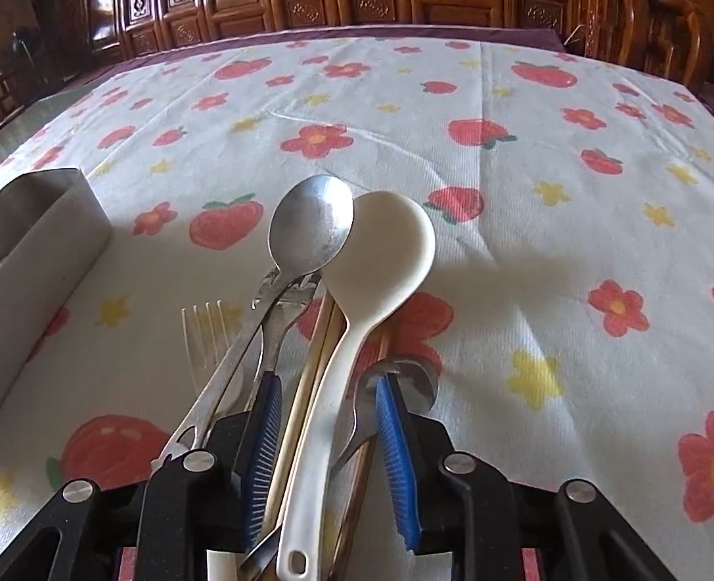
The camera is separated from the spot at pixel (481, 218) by 22.1 cm.
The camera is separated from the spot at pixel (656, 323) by 16.3 cm.
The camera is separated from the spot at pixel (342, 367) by 14.9 cm.
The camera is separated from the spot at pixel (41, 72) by 118.2 cm.
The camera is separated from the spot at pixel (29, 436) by 14.9 cm.
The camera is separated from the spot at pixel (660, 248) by 19.4 cm.
